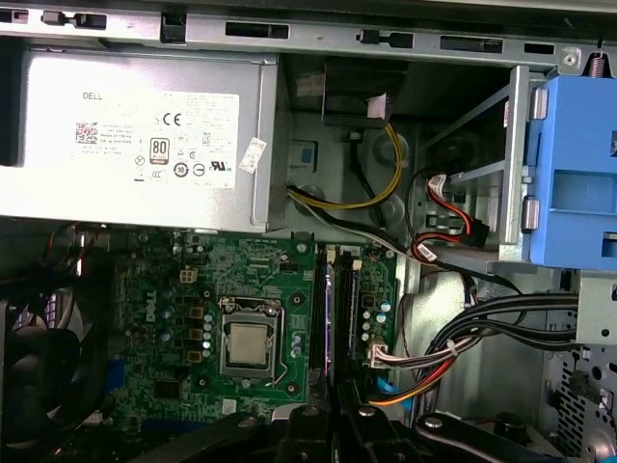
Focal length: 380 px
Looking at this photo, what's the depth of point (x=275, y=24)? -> 16.1 centimetres
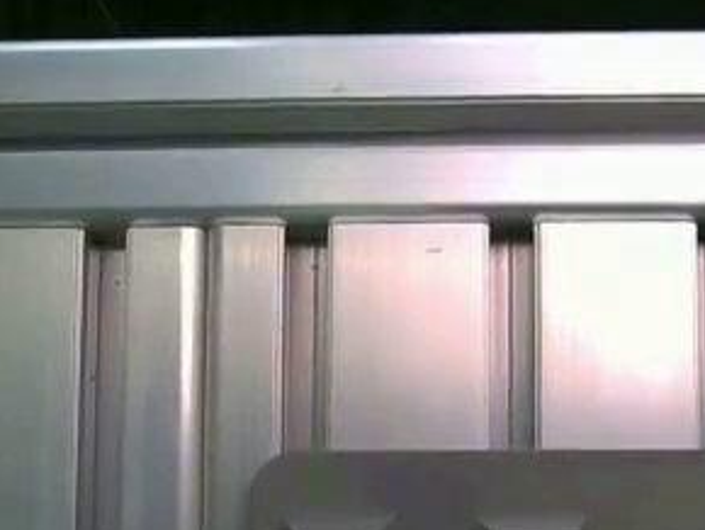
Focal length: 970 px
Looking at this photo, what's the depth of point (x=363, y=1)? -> 105.4 centimetres
